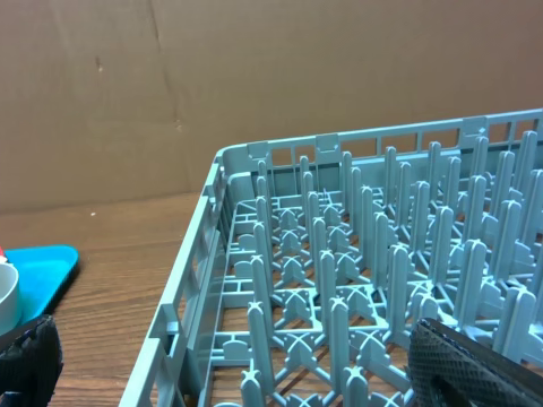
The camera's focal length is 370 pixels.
From the camera's point of view, is the surface at (127, 92) more than 100 centimetres away?
[1] Yes
[2] No
[2]
From the camera's point of view, is the surface at (57, 93) more than 110 centimetres away?
[1] Yes
[2] No
[2]
From the camera's point of view, is the surface at (453, 54) more than 29 centimetres away?
[1] Yes
[2] No
[1]
From the camera's point of view, is the surface at (162, 157) more than 30 centimetres away?
[1] Yes
[2] No
[1]
